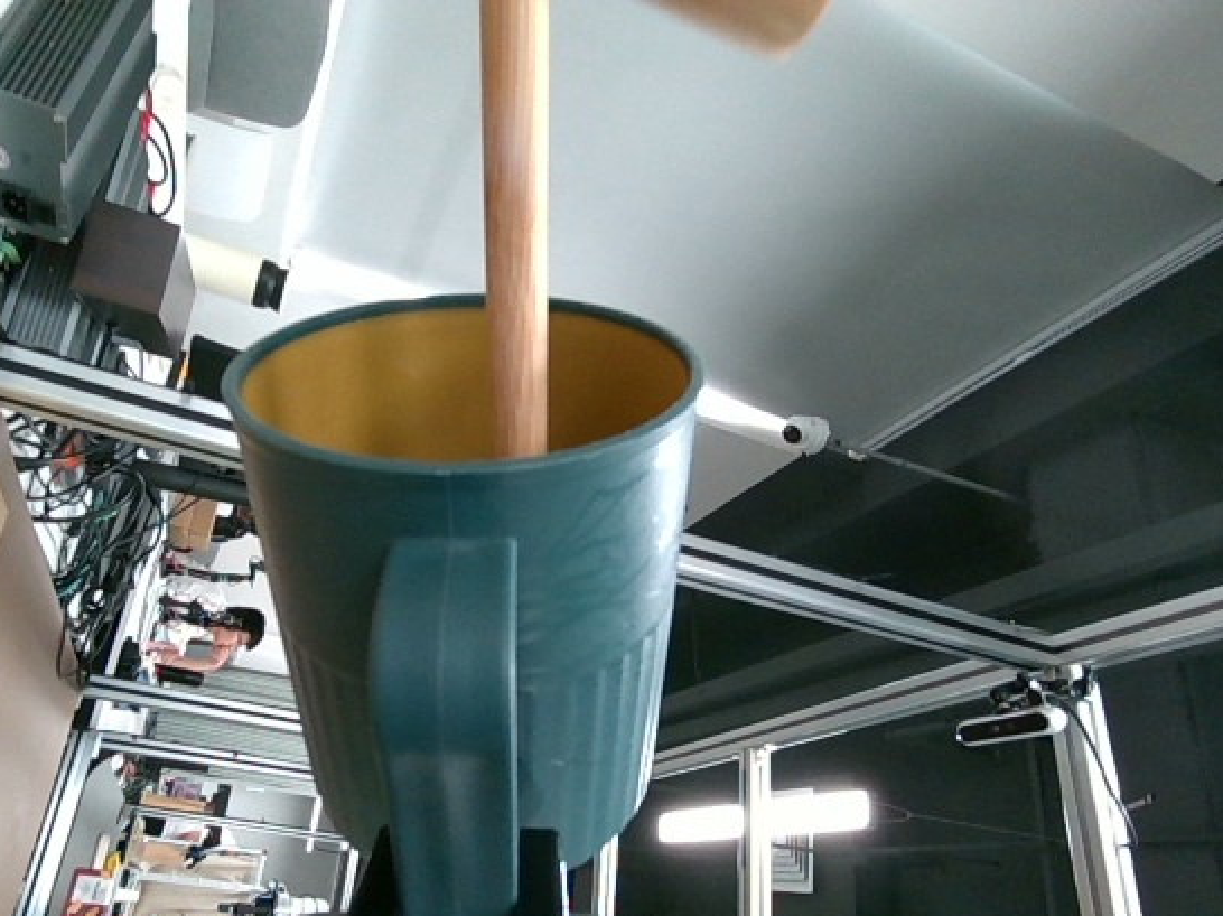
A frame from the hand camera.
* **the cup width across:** 0.063 m
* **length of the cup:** 0.114 m
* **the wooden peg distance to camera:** 0.132 m
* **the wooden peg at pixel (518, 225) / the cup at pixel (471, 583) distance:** 0.059 m
